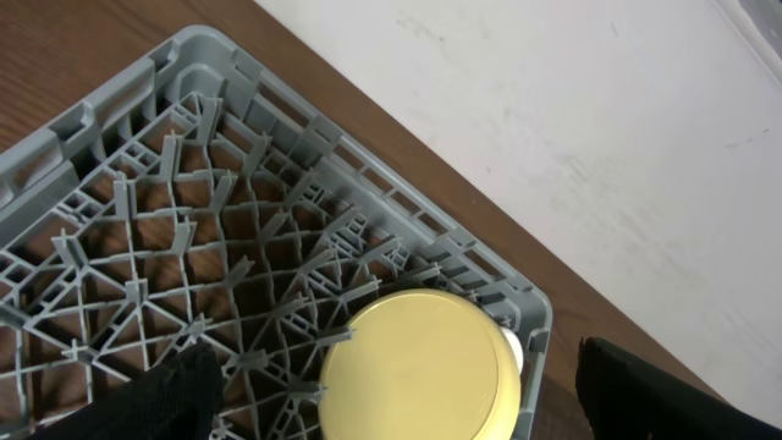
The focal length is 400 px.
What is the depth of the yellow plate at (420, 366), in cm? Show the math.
Physical span ≈ 17.6 cm
Opposite edges: (324, 364), (521, 364)
Span in the image = 521 - 324 = 197 px
Depth = focal length * physical span / span in the image = 400 * 17.6 / 197 = 35.7 cm
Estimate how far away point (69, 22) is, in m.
0.40
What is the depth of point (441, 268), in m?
0.50
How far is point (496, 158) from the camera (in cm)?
57.0
